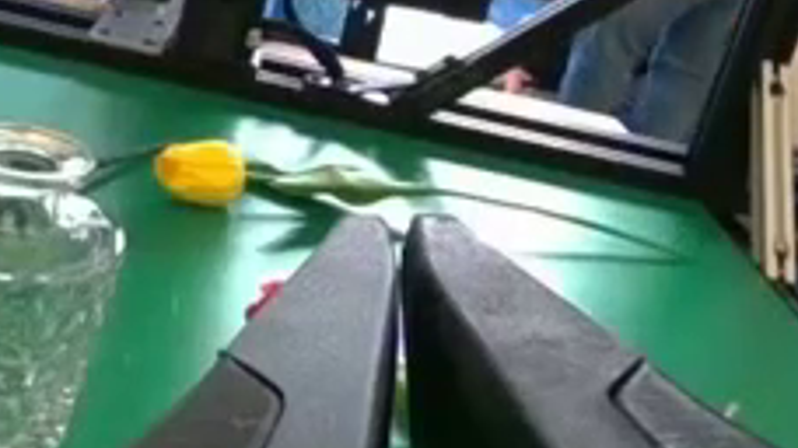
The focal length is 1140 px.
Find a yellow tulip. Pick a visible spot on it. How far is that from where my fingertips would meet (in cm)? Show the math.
Where the fingertips would meet: at (400, 269), depth: about 11.0 cm
Yellow tulip: at (201, 166), depth: about 58.8 cm
Forward = object depth - fingertip depth = 58.8 - 11.0 = 47.8 cm
Right of the fingertips: about -5.9 cm
Down from the fingertips: about 3.0 cm
Straight-line distance = sqrt(forward^2 + right^2 + down^2) = sqrt(47.8^2 + (-5.9)^2 + 3.0^2) = 48.3 cm
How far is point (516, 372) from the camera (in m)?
0.071
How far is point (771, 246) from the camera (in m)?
0.727
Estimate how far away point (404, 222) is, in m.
0.641
